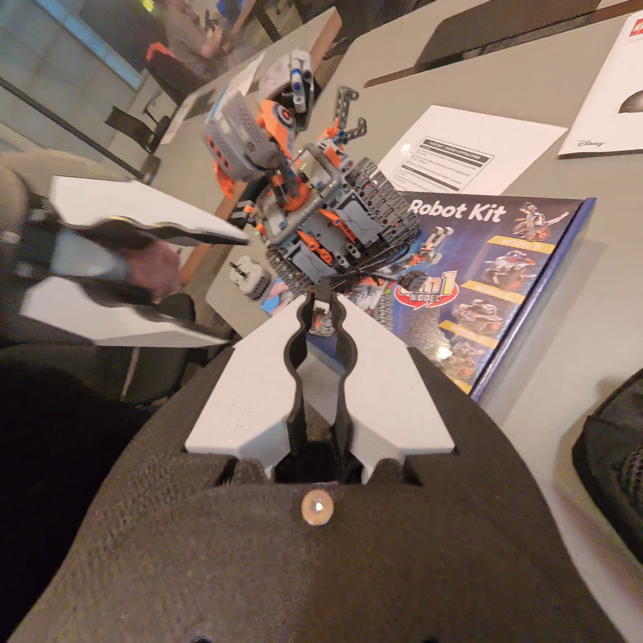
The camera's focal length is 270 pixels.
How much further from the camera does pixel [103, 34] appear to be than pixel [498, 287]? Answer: 4.327 metres.
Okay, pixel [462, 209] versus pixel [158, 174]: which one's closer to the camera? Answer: Pixel [462, 209].
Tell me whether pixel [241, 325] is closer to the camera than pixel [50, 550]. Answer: No.
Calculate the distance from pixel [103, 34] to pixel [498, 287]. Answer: 7.522 metres.
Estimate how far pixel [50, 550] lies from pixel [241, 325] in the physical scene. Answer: 0.391 metres.
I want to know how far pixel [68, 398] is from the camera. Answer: 0.269 metres.
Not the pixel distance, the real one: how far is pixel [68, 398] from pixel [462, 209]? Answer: 0.441 metres.
